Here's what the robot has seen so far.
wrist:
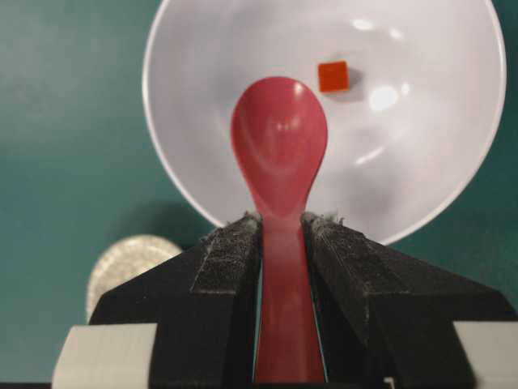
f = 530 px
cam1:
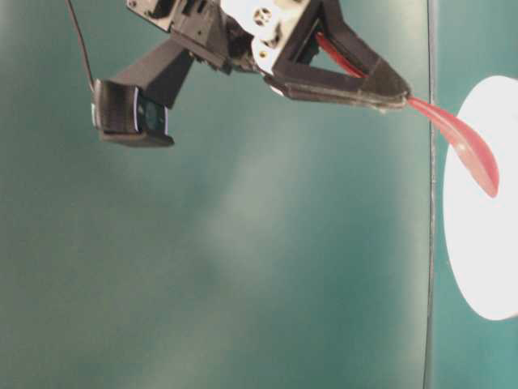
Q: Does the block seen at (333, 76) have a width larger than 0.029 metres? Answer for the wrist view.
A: no
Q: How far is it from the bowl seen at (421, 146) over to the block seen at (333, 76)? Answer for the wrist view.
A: 0.056 metres
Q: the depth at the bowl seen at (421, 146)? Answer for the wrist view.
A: 0.247 metres
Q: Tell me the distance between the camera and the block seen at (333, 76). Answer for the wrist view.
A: 0.265 metres
